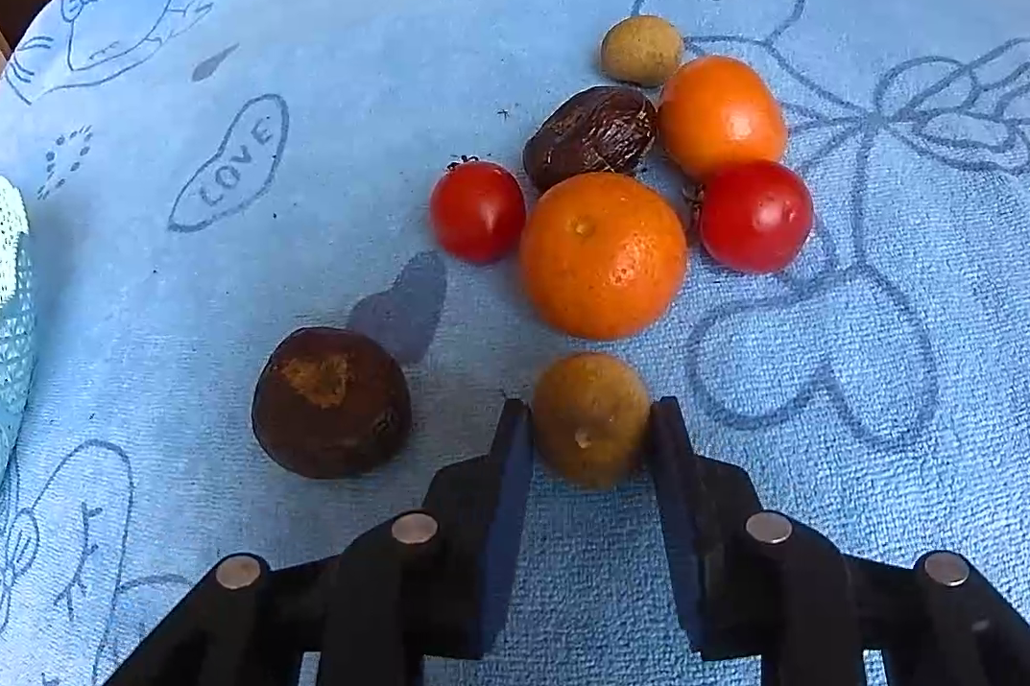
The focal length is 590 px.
<question>If the small brownish-green fruit near (592, 415) and the dark fruit near (330, 403) exchange spots in this image, where does the small brownish-green fruit near (592, 415) sit relative to the dark fruit near (330, 403), left or right?</question>
<answer>left</answer>
<question>To help a person at the camera spot the dark fruit near (330, 403), should I tell them it's right or left of the small brownish-green fruit near (592, 415)?</question>
<answer>left</answer>
